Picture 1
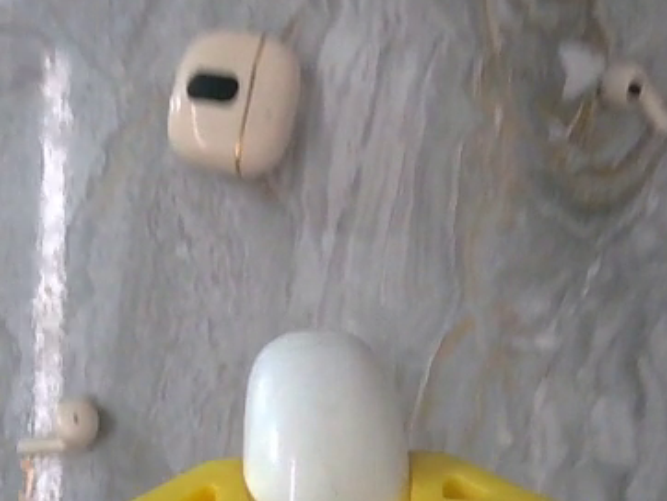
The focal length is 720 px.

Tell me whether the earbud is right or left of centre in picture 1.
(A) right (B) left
(A) right
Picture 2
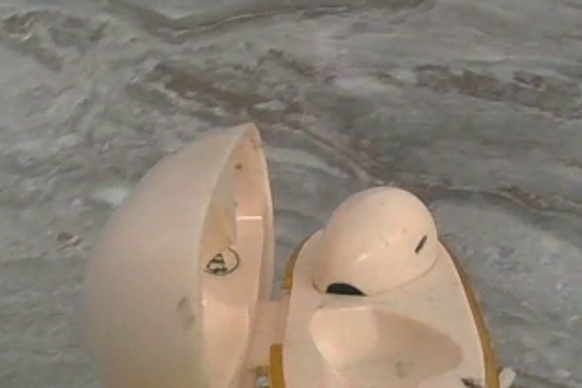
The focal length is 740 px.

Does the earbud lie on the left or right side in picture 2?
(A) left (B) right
(B) right
